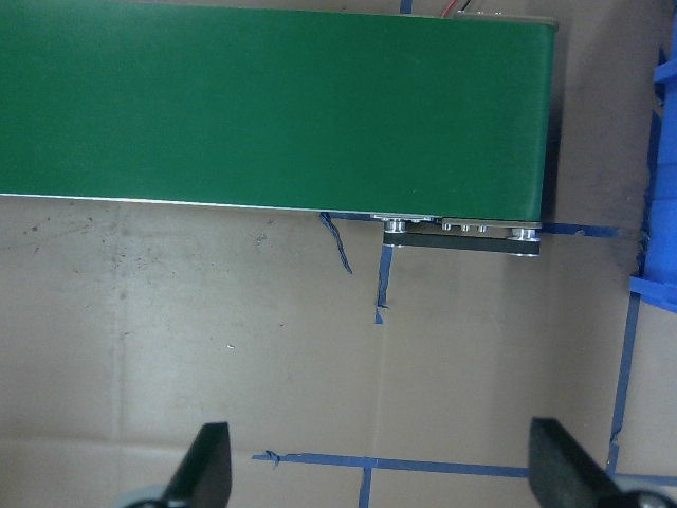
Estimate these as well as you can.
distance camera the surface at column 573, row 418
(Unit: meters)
0.475

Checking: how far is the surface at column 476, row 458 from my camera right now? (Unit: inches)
18.9

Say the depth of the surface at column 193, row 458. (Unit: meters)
0.123

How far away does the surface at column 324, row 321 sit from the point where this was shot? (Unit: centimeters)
46.8

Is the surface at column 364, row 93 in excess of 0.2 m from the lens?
Yes.

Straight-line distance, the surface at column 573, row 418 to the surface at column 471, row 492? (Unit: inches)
4.9

